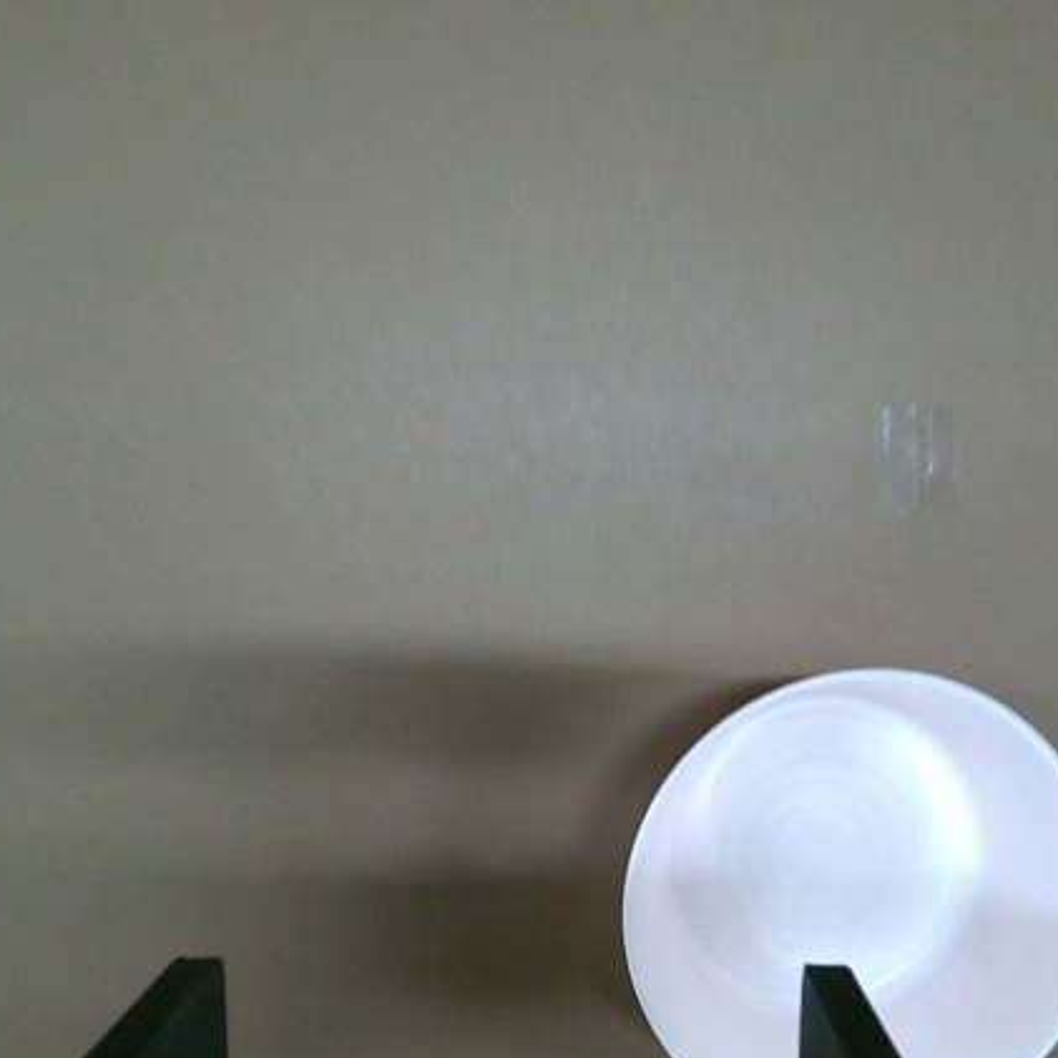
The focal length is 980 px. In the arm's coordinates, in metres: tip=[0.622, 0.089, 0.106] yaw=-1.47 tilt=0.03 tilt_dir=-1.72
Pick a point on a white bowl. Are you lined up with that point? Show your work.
White bowl: pixel (880, 823)
Where the gripper would land: (531, 801)
Gap right in the image ≈ 0.099 m
Gap up in the image ≈ -0.009 m
Image right, in the arm's axes = (cos(yaw), sin(yaw)) = (cos(-1.47), sin(-1.47)) = (0.101, -0.995)
Image up, in the arm's axes = (-sin(yaw), cos(yaw)) = (0.995, 0.101)
Move = gap right × image right + gap up × image up = 0.099 × (0.101, -0.995) + (-0.009) × (0.995, 0.101) = (0.001, -0.099) m
Target = tip + move = (0.622, 0.089) + (0.001, -0.099) = (0.623, -0.010) m
Length of the move = √(0.001² + (-0.099)²) = 0.099 m
Lined up (within 0.02 m)? 0.099 ≥ 0.02, so no
